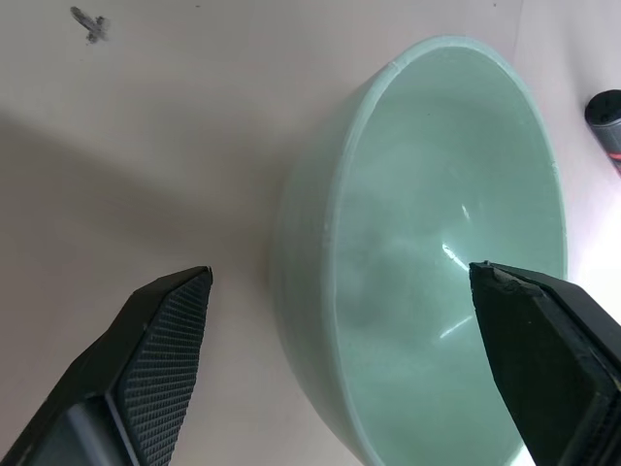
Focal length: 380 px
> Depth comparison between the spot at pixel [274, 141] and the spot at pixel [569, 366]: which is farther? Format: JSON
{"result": "spot at pixel [274, 141]"}
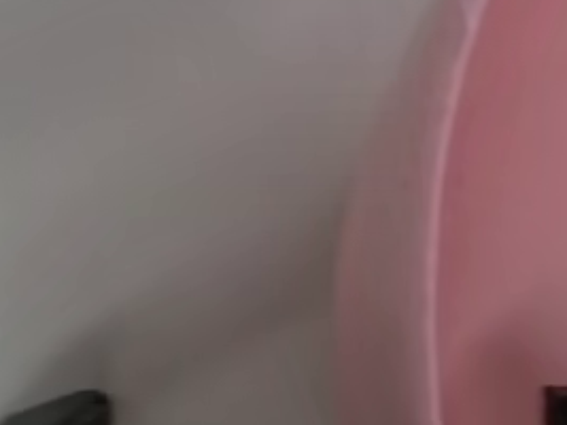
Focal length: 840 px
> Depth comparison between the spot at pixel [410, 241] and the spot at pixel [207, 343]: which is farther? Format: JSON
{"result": "spot at pixel [207, 343]"}
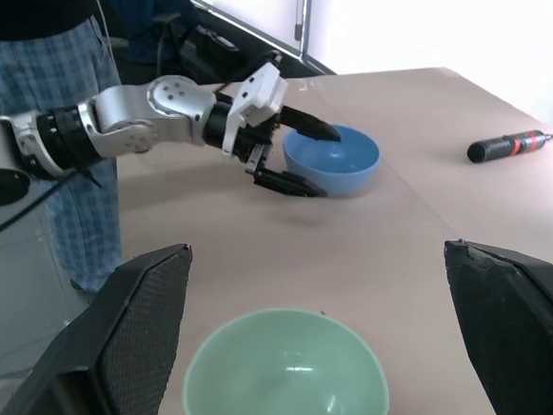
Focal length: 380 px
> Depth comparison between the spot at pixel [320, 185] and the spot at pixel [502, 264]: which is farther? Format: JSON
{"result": "spot at pixel [320, 185]"}
